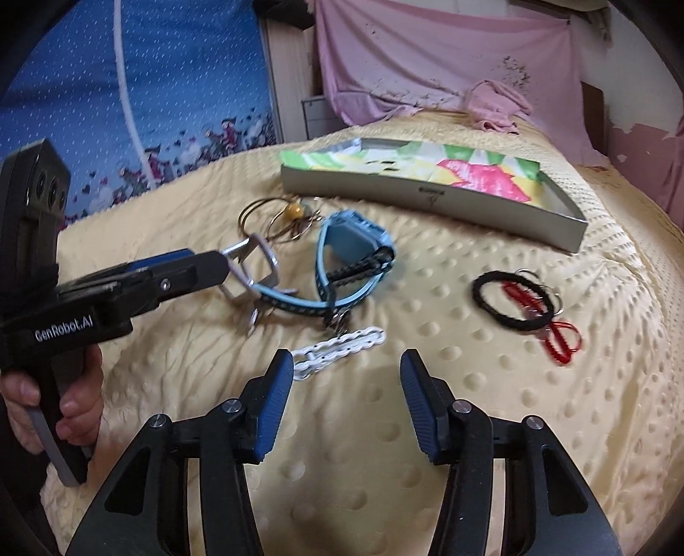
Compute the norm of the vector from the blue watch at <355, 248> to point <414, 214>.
About 9.4 cm.
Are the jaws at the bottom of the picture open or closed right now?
They're open.
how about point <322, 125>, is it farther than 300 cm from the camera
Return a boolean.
false
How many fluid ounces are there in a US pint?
16 US fluid ounces
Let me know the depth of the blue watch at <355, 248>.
Somewhere near 17.4 cm.
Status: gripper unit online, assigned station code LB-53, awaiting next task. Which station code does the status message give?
The station code given is LB-53.
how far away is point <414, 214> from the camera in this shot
23.4 cm from the camera.
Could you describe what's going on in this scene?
A few small accessories, including a blue watch, some bands and a white braided-looking item, lie on a cream, dotted bedspread. A shallow box with a colorful interior sits behind them, and a hand on the left holds a device with a gripper arm. Pink fabric and a blue patterned cloth hang in the background.
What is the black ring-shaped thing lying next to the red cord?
A black band, like a hair tie
